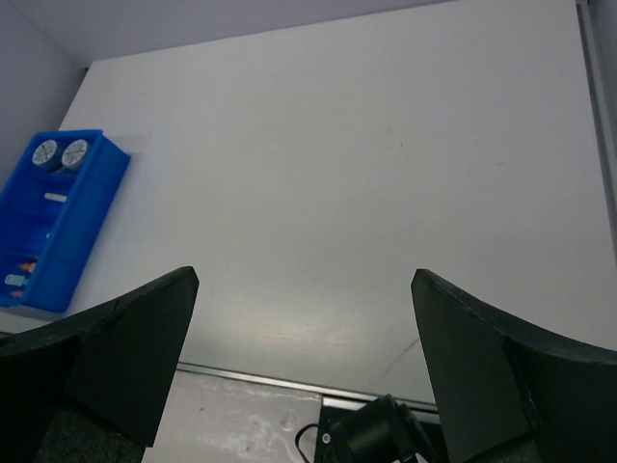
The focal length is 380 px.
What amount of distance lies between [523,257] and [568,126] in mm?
212

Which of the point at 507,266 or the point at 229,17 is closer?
the point at 507,266

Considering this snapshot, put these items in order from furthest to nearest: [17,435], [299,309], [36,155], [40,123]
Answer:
[40,123] → [36,155] → [299,309] → [17,435]

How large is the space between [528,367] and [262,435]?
0.50 m

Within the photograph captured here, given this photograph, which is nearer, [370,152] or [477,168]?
[477,168]

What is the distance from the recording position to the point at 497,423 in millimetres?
80

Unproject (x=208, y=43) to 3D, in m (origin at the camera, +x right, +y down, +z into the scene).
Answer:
(-0.250, -0.426, 0.865)

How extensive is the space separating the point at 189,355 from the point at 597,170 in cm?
63.3

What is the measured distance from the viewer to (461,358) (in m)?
0.10

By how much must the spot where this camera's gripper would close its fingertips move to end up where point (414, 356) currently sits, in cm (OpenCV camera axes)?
(12.8, 14.2, 32.8)

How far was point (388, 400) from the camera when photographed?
359 mm

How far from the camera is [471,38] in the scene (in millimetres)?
652

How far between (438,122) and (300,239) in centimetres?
28.9

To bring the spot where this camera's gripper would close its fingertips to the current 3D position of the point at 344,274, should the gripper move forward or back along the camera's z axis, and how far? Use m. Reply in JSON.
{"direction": "forward", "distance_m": 0.398}

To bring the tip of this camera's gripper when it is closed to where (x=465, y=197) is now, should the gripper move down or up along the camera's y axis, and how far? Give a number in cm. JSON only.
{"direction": "up", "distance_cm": 6.4}

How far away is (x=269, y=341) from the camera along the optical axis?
1.772 feet

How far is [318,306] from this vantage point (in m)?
0.54

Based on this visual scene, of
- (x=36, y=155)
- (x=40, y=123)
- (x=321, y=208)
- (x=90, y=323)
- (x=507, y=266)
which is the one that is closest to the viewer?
(x=90, y=323)

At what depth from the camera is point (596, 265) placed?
1.499ft

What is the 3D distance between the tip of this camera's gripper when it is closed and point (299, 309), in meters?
0.41

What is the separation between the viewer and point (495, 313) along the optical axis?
0.321ft

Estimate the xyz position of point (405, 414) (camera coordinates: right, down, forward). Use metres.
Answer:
(0.081, 0.171, 0.347)

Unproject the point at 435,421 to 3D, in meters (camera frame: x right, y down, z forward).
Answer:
(0.138, 0.225, 0.439)

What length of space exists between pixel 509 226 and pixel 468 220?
0.05 m

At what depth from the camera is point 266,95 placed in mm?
742

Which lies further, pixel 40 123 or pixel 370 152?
pixel 40 123

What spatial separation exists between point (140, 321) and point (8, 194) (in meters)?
0.85
